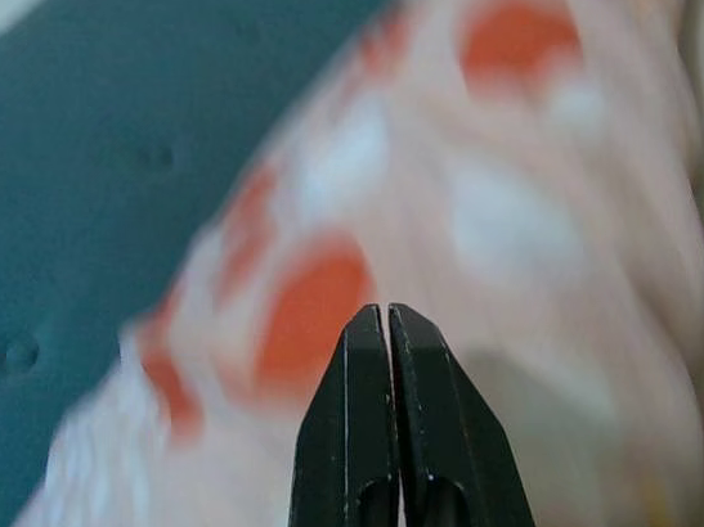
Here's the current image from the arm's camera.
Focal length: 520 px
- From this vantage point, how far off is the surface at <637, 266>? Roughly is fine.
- around 14 centimetres
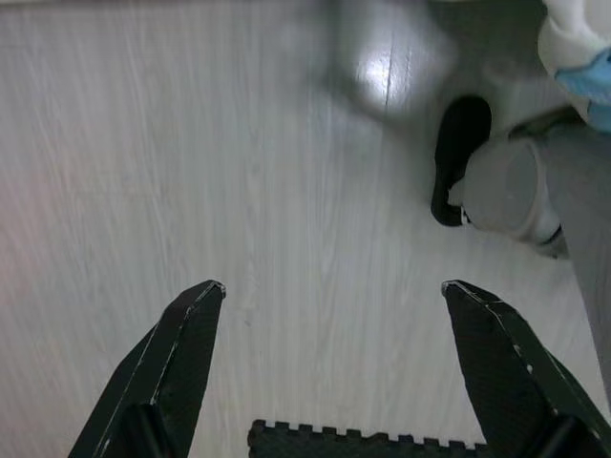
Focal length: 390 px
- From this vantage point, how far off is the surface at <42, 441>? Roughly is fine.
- around 94 centimetres
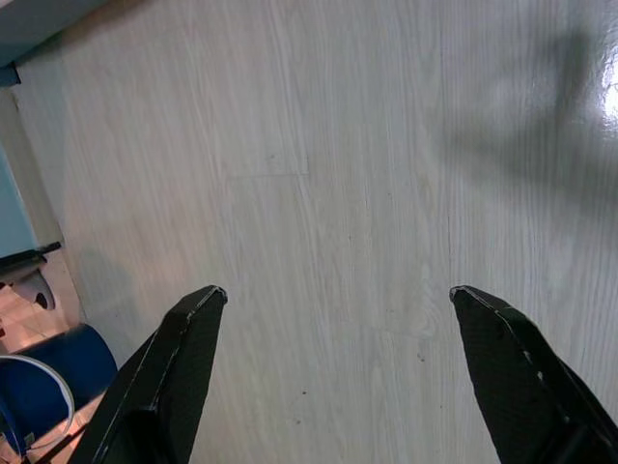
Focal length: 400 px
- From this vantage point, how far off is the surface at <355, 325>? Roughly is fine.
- around 55 centimetres
